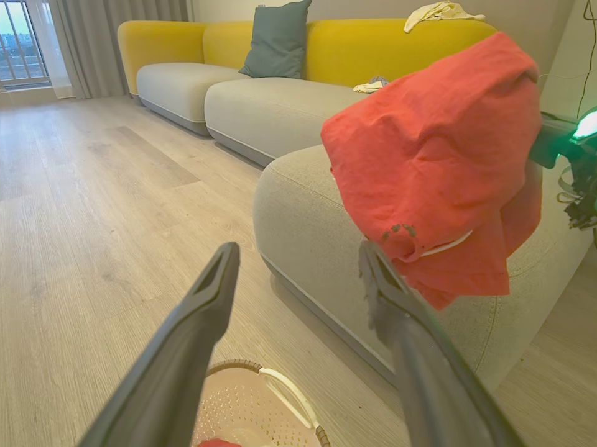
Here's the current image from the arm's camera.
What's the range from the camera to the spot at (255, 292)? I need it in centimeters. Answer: Estimated at 79.3cm.
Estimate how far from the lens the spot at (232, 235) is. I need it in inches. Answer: That's 39.8in.
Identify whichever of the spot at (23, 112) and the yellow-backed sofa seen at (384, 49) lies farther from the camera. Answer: The spot at (23, 112) is the farther one.
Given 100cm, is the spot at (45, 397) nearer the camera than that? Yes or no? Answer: Yes.
